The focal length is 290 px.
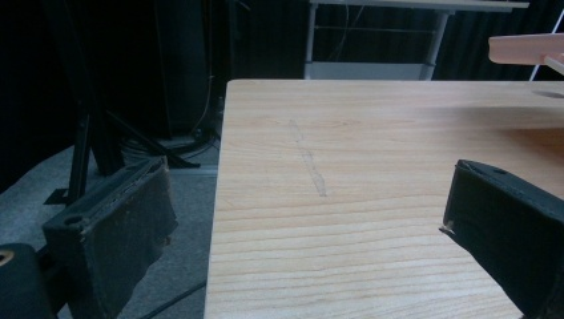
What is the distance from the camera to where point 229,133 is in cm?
26.7

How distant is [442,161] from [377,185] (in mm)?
79

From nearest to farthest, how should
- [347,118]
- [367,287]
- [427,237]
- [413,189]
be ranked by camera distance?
[367,287], [427,237], [413,189], [347,118]

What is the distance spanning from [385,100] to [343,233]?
0.248m

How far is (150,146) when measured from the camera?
35.97 inches

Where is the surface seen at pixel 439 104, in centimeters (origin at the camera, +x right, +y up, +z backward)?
(20.2, 7.1, -36.8)

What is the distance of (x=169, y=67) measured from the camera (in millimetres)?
1020

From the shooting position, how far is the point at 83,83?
0.720 metres

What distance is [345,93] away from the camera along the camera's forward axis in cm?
38.1

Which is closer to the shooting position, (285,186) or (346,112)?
(285,186)

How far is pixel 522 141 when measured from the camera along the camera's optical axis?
0.291 meters

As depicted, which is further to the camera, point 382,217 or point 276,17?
point 276,17

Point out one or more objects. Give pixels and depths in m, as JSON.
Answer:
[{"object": "pink lid", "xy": [524, 47], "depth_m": 0.295}]

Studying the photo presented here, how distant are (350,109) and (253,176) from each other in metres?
0.173

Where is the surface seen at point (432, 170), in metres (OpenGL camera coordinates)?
(0.125, -0.009, -0.239)

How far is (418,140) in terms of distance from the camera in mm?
283

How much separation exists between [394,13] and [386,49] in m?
0.150

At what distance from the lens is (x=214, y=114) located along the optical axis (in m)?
1.217
